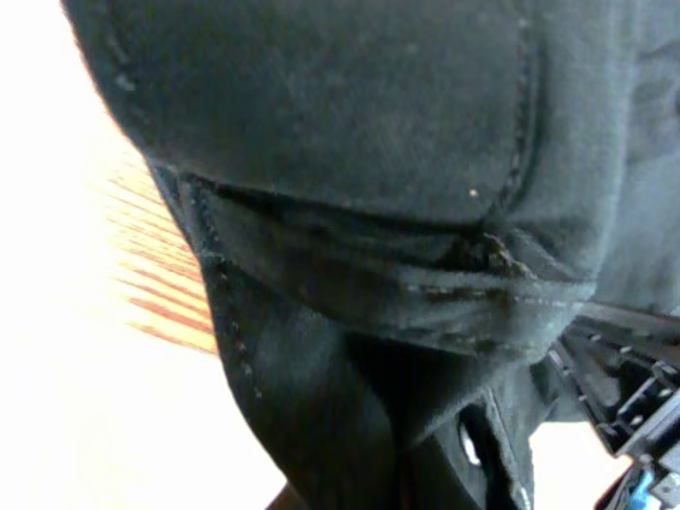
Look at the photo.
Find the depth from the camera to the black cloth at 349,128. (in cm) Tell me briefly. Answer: Looks like 7.4cm.
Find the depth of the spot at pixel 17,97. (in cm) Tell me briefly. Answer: Looks like 12.9cm.
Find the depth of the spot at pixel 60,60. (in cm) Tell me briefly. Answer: Looks like 13.1cm.
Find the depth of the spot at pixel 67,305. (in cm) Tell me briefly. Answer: Looks like 15.3cm.
